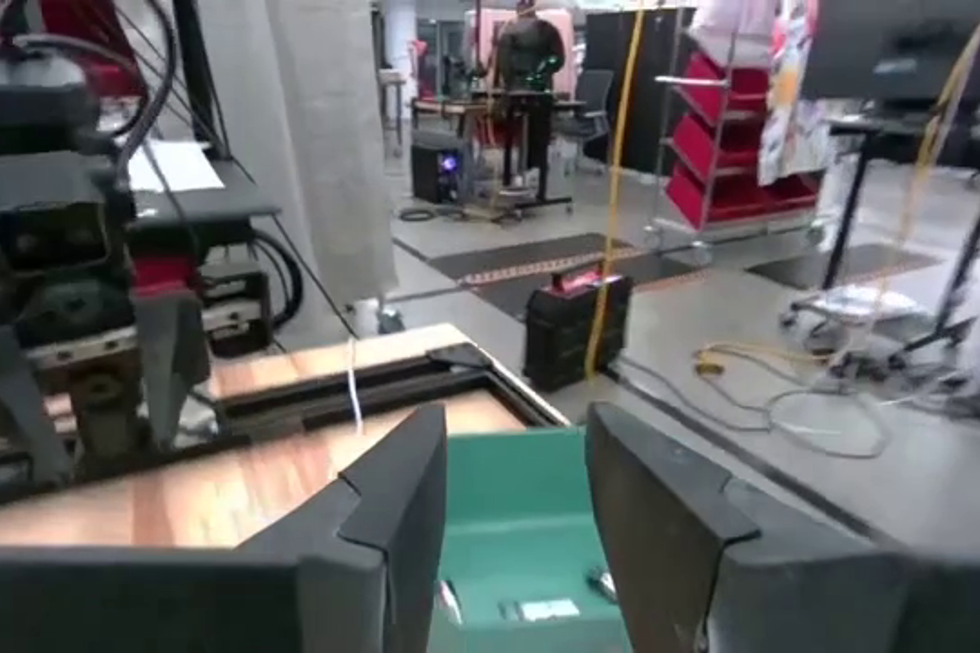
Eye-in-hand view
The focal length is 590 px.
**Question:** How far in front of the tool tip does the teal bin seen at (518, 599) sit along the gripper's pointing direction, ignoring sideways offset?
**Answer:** 21.2 cm

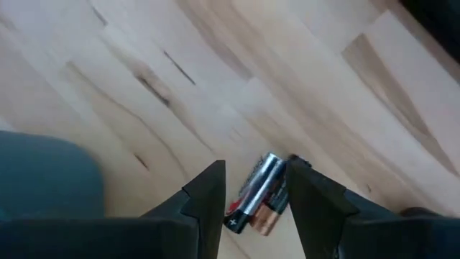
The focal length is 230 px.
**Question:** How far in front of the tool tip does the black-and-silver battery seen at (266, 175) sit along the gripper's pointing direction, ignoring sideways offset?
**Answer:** 1.9 cm

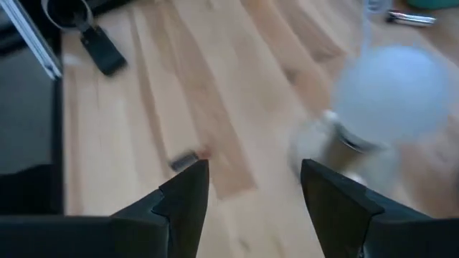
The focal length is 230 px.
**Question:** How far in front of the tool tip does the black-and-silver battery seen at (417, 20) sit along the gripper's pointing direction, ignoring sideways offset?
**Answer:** 22.3 cm

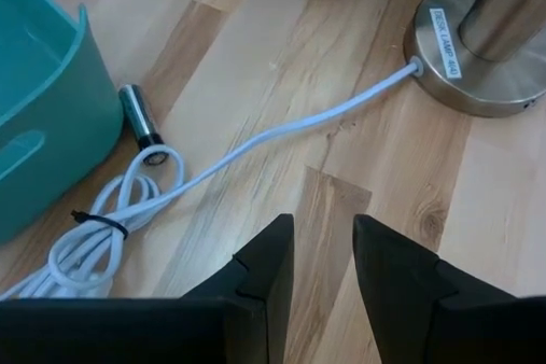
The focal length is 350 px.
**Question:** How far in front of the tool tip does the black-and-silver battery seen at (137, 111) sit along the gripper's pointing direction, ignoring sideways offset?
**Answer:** 10.2 cm

